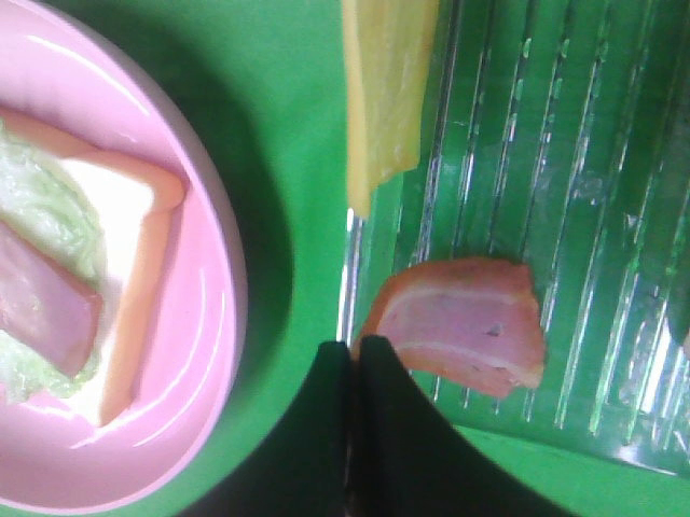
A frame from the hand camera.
### please estimate depth for the surface at (154, 201)
A rough figure will do. Answer in a sentence.
I'd estimate 191 mm.

### Is the surface at (153, 257) out past 500 mm from the camera? Return a boolean.
false

### Based on this photo, what's the distance between the surface at (135, 284) and the surface at (541, 86)? A rough figure will do. Tell me briefly.
Roughly 158 mm.

### Give the depth of the surface at (130, 365) relative to the camera. A rough figure will do. Tell me briefly.
Roughly 222 mm.

### Work out how far the surface at (449, 458) is from the camera's viewpoint. A rough figure will do. Tell me briefly.
73 mm from the camera.

### Which one is less deep in the scene, the surface at (135, 284) or the surface at (541, 86)? Answer in a sentence.
It looks like the surface at (541, 86) is nearer.

### Estimate the distance that separates the surface at (153, 257) and the surface at (449, 458). A rough figure will do. Tell me briefly.
Around 160 mm, point to point.

